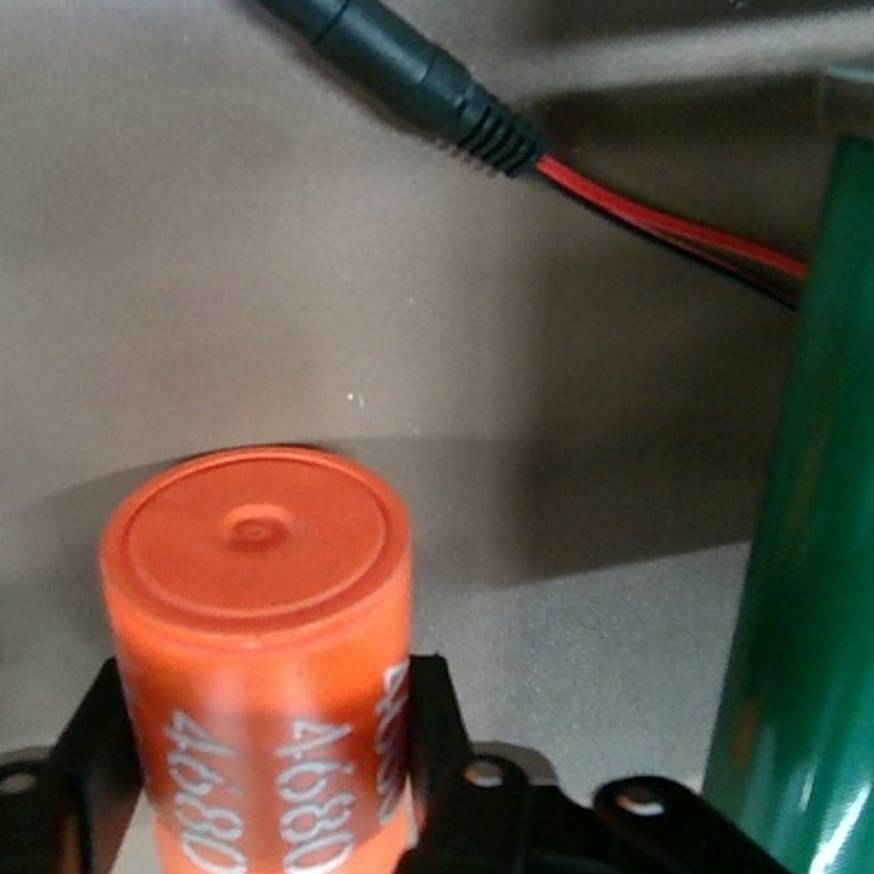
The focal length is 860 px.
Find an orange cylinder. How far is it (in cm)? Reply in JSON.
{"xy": [258, 566], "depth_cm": 12.3}
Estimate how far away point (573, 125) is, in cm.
13.3
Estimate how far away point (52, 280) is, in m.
0.128
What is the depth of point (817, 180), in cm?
14.4
